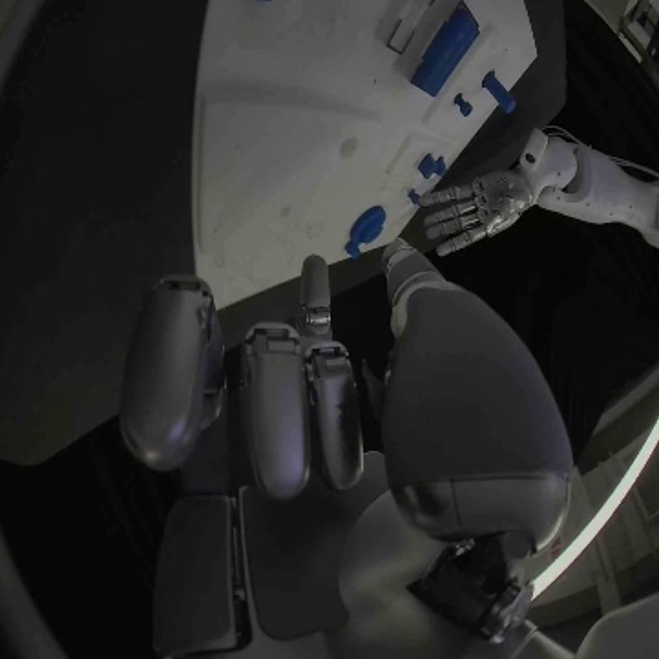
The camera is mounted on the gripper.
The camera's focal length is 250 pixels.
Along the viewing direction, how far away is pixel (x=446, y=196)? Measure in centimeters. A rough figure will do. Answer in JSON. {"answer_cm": 36}
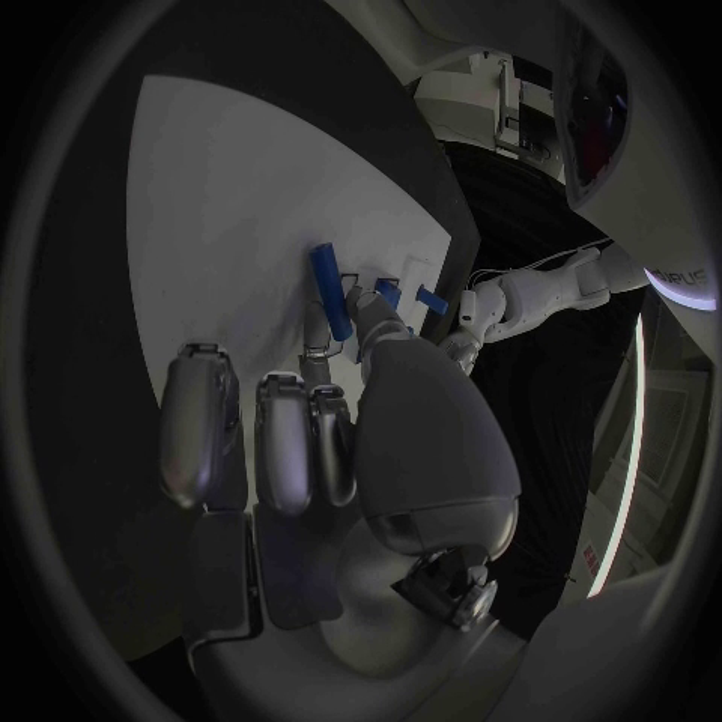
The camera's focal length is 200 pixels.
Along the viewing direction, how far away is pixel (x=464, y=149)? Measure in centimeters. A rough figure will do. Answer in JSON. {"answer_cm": 88}
